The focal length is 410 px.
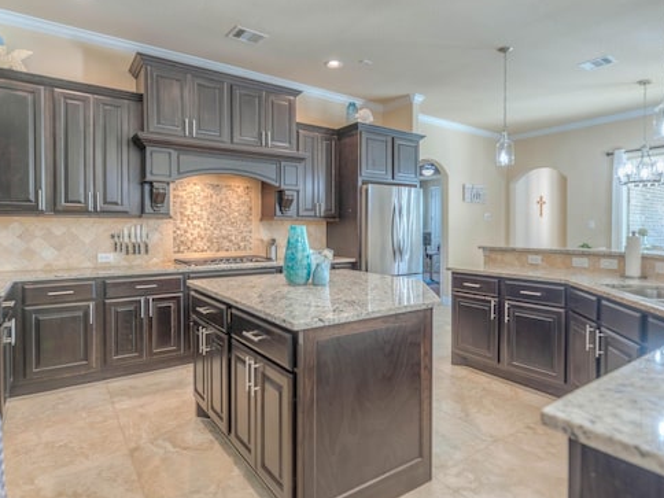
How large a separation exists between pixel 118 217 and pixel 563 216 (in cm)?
650

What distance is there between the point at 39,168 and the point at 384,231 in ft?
10.7

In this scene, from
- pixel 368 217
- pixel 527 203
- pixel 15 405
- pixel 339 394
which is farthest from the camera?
pixel 527 203

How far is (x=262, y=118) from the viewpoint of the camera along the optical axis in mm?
4179

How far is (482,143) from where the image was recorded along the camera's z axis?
7.00 meters

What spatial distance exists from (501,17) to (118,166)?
3.44 meters

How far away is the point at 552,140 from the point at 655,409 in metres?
7.05

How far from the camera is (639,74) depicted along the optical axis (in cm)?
432

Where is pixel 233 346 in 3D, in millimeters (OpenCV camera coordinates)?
(-486, 485, 2120)

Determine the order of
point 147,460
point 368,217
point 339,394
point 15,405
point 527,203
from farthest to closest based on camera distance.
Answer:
point 527,203 → point 368,217 → point 15,405 → point 147,460 → point 339,394

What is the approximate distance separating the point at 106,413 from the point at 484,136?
21.8 feet

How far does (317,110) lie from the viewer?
5.13 meters

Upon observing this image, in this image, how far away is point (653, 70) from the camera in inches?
165

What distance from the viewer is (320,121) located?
16.9 ft

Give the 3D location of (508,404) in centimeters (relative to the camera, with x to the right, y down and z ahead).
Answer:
(126, 110, 293)

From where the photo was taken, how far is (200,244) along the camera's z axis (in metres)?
4.43

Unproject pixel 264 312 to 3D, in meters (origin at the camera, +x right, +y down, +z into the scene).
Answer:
(-0.28, 0.26, 1.74)

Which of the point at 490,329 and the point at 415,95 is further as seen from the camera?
the point at 415,95

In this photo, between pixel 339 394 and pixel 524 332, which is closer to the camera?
pixel 339 394

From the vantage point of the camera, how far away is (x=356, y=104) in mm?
5147

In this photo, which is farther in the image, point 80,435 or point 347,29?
point 347,29

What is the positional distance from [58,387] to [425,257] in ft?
25.7

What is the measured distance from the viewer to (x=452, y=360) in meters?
3.80
